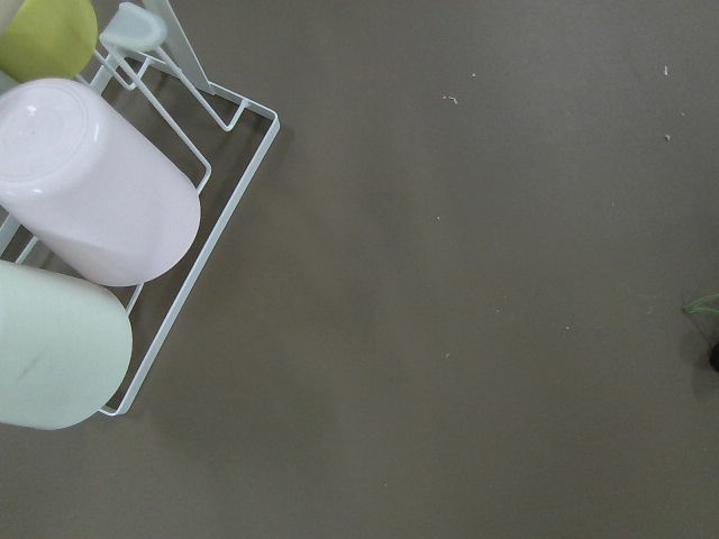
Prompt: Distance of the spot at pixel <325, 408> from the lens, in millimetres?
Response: 338 millimetres

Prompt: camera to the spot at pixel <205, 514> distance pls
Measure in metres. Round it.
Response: 0.32 metres

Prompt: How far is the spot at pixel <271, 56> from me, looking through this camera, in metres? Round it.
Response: 0.39 metres

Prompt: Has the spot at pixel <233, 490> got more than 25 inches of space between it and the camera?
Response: no

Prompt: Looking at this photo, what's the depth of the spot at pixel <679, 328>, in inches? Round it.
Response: 14 inches

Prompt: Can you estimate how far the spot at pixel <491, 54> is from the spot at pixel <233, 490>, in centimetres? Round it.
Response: 35 centimetres

